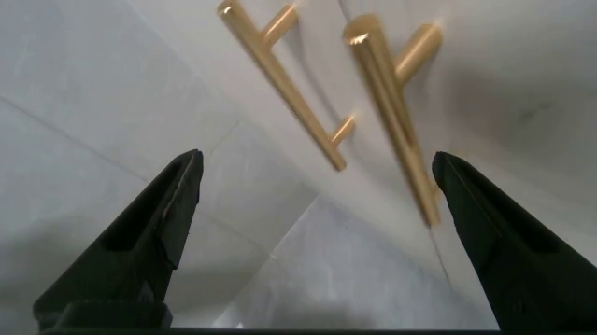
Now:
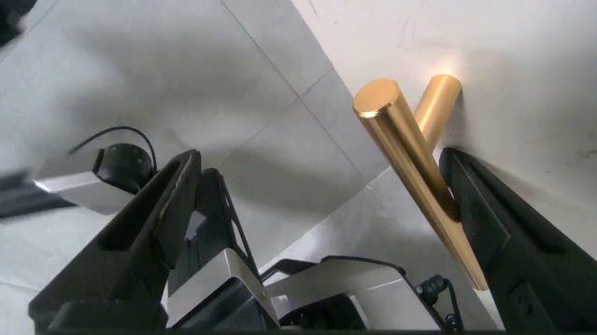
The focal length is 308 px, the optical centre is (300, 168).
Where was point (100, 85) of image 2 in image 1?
out of view
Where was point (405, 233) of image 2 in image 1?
[312, 300]
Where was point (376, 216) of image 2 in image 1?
[283, 289]
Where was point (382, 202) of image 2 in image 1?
[285, 272]
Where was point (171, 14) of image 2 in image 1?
out of view
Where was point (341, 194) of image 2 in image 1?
[243, 276]
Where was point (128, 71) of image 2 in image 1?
out of view
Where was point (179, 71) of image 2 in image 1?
out of view
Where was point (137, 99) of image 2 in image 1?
out of view
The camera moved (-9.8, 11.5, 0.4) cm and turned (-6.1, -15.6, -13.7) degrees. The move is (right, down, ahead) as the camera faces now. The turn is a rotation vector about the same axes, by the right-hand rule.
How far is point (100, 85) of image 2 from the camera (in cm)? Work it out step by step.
In image 1: out of view, so can't triangulate
Estimated depth ~ 57.0 cm
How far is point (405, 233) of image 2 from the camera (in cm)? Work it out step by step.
In image 1: (312, 300)
Lens distortion: small
Without the rotation = (312, 300) rotated by (6.1, 15.6, 13.7) degrees = (368, 276)
Parallax in y = 276 - 233 = 43 px
Pixels from centre = 276 - 168 = 108 px
Depth = (focal length * move down - pixels from centre * move ahead) / parallax = (308 * 11.5 - 108 * 0.4) / 43 = (3542 - 43.2) / 43 = 3498.8 / 43 = 81.4 cm
